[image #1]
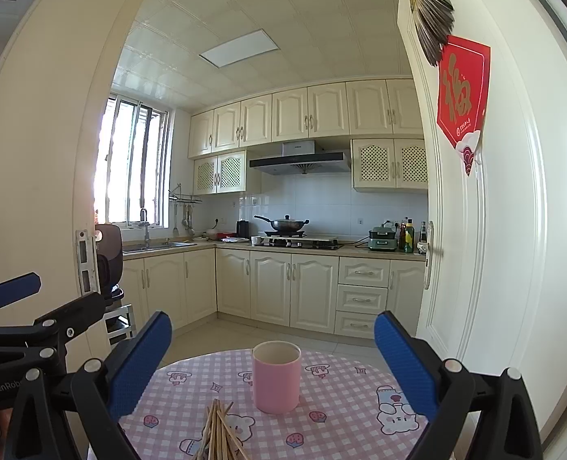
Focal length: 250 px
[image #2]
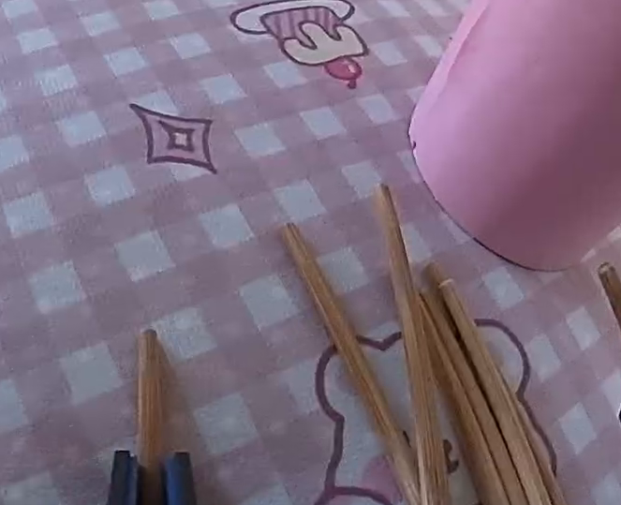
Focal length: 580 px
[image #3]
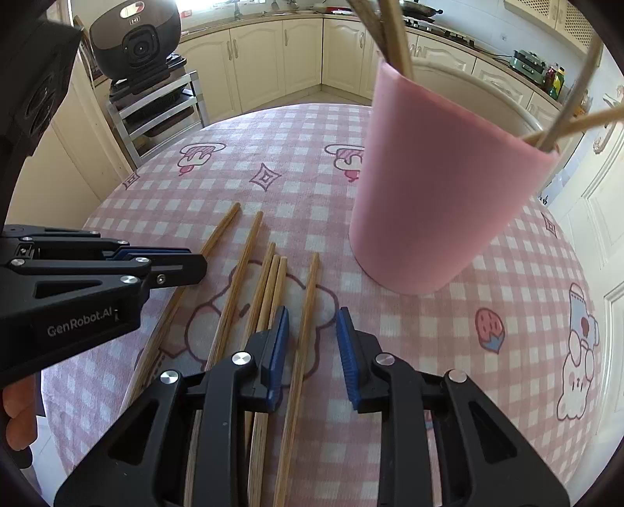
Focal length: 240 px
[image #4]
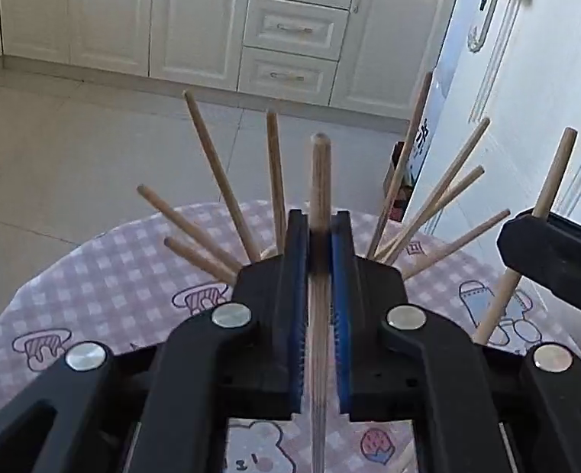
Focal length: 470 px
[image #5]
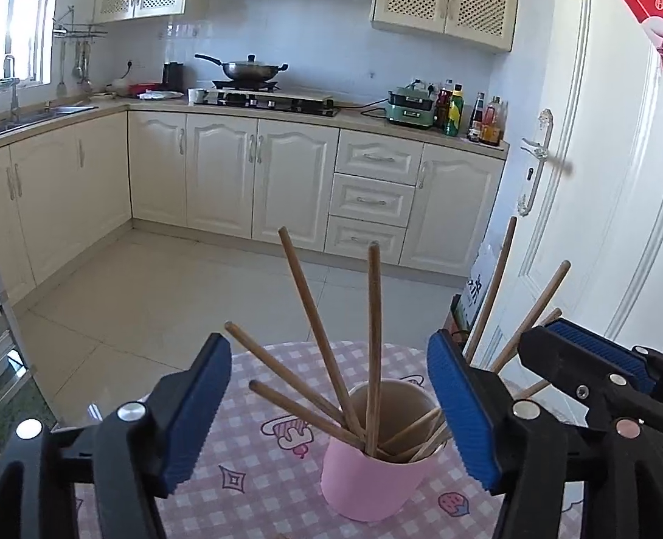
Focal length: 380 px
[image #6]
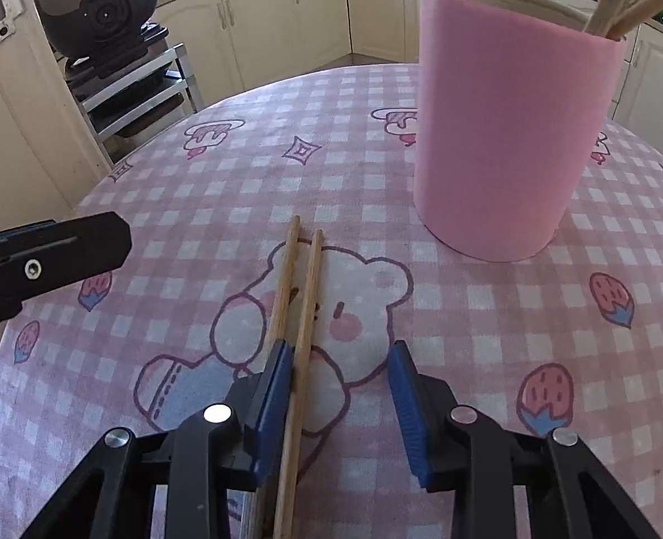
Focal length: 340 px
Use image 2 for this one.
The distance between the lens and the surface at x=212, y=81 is 0.2 meters.
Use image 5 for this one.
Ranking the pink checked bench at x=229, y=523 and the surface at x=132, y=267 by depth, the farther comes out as the surface at x=132, y=267.
